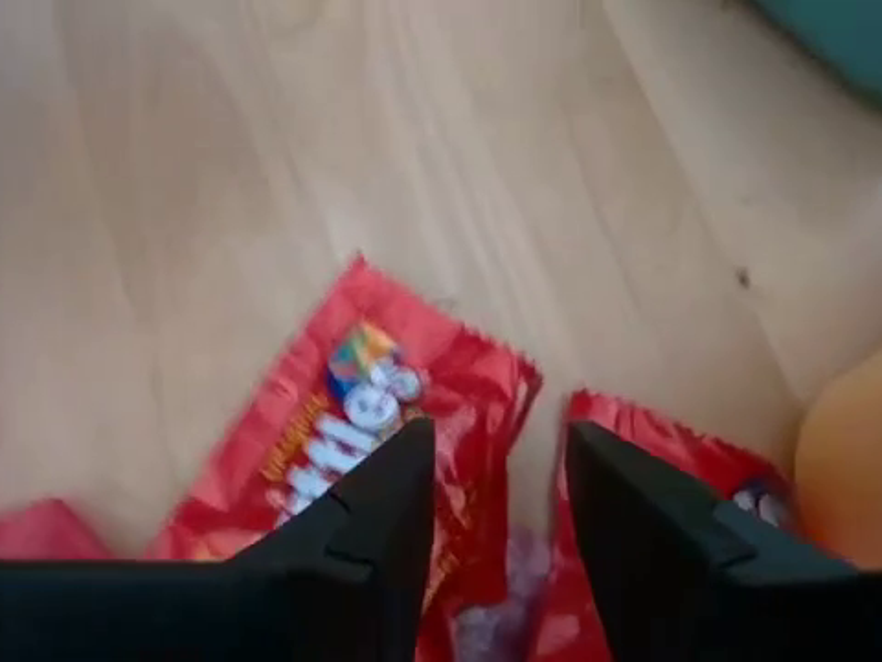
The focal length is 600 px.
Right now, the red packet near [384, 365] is 3 centimeters from the gripper tips.
